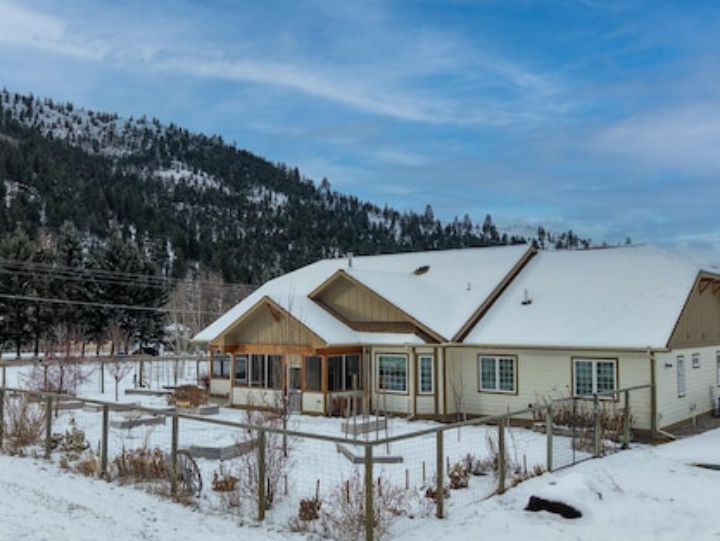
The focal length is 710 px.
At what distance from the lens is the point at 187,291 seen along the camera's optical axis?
64.2m

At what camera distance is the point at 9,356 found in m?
54.3

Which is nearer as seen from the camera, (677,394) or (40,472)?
(40,472)

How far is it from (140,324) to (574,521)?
5016 cm

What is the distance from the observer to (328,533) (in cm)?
891

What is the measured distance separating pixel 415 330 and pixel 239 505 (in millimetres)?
12940

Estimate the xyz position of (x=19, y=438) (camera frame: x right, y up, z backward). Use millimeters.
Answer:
(-6994, -3448, -14292)

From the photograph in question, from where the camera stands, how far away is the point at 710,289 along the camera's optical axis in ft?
75.0

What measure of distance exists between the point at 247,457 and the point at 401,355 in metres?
11.8

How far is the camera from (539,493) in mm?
10061

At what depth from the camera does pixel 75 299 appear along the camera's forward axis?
176 ft

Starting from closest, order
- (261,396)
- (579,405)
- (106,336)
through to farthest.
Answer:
(579,405) < (261,396) < (106,336)

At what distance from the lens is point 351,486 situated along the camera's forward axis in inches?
406

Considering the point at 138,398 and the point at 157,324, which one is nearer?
the point at 138,398

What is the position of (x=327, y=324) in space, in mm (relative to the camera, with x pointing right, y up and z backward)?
(-1074, -1749, -23020)

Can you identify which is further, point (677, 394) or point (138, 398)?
point (138, 398)

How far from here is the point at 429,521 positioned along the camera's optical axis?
9.67 m

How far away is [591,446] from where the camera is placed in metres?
15.4

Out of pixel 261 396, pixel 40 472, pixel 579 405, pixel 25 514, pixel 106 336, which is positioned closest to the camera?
pixel 25 514

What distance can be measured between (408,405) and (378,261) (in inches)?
363

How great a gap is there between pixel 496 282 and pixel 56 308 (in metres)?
39.1

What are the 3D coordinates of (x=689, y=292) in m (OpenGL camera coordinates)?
(9.18, -0.64, -20.14)

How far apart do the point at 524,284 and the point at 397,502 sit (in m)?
15.1
